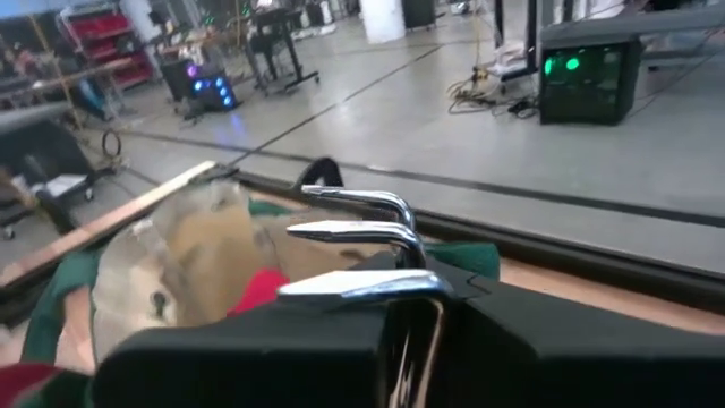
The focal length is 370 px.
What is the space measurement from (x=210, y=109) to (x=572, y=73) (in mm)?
3961

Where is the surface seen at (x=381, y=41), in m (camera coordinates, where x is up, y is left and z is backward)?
(2.524, -0.289, -5.642)

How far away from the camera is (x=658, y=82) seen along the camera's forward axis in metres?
2.663

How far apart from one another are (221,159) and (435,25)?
424.7cm

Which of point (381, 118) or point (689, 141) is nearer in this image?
point (689, 141)

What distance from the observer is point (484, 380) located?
5.7cm

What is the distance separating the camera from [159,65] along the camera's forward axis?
14.823ft

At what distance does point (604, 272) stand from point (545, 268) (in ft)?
0.135

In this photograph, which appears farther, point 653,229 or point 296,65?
point 296,65

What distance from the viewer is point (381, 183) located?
7.547ft

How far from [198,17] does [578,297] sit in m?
5.295

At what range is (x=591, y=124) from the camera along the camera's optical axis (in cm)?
234.5

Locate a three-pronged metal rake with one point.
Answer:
(365,231)

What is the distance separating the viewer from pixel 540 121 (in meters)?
2.526

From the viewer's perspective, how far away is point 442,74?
3.915 metres

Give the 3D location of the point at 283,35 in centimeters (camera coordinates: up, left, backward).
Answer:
(213.1, 98.7, -460.0)

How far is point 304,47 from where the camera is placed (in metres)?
5.807

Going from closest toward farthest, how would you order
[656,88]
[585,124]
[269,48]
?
[585,124] < [656,88] < [269,48]
